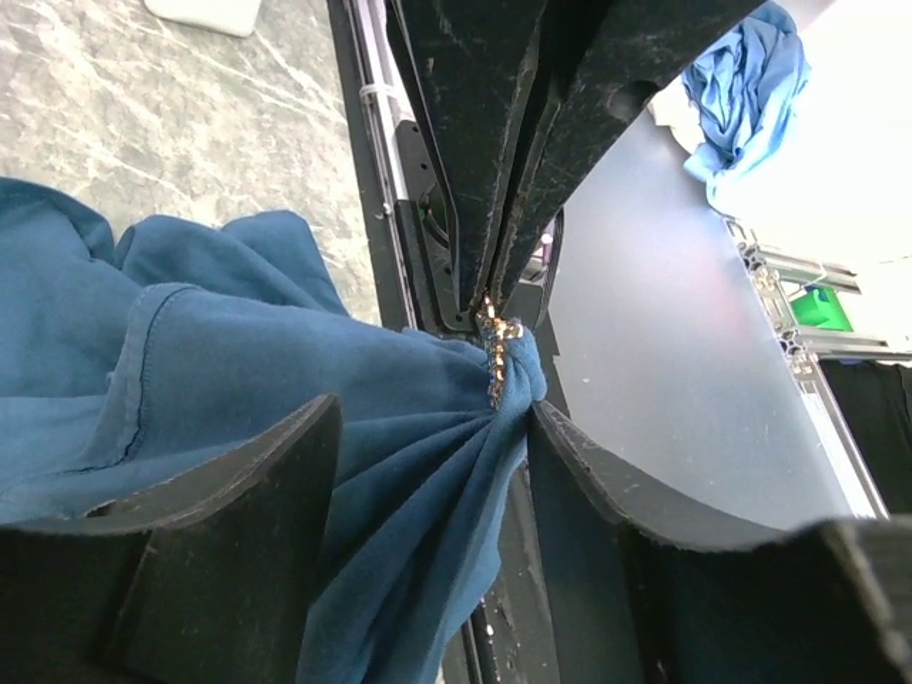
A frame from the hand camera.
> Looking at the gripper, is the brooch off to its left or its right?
Right
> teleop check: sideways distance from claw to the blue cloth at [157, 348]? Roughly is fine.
Left by 83 mm
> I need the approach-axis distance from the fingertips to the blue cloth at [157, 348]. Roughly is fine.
About 22 mm
